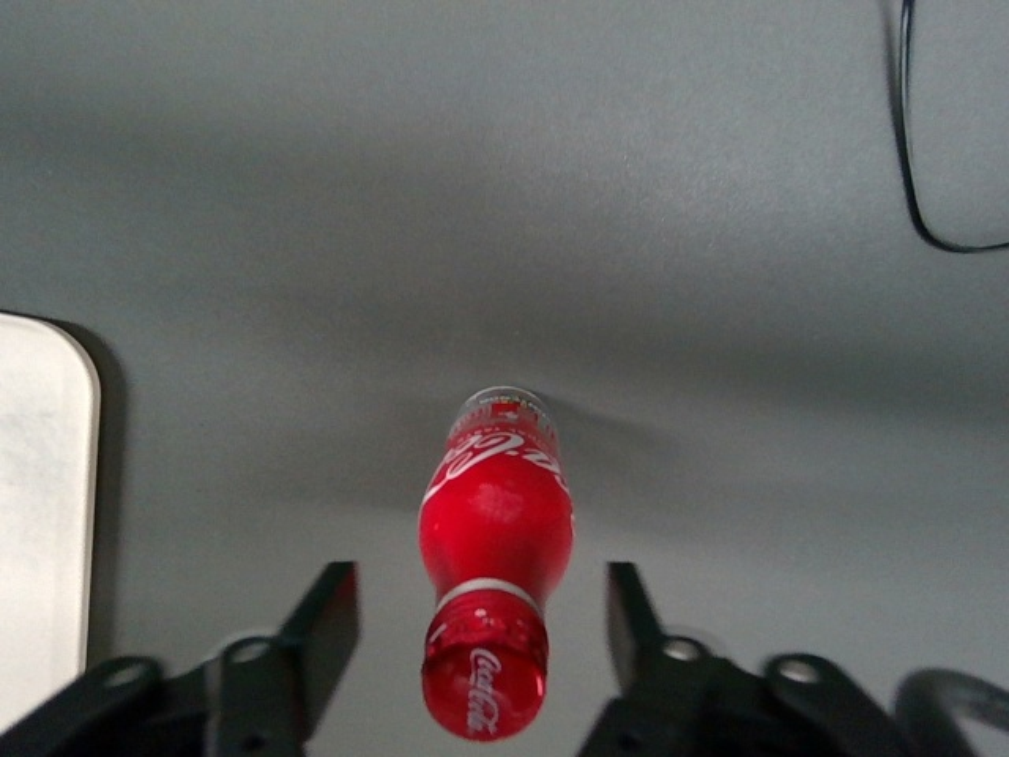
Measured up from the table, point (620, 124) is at 0 mm.
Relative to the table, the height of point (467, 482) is 118 mm.
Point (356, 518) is 0 mm above the table.
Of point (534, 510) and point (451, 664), point (534, 510) is lower.
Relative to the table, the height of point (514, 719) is 187 mm.
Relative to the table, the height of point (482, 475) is 116 mm.
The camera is 294 mm above the table.
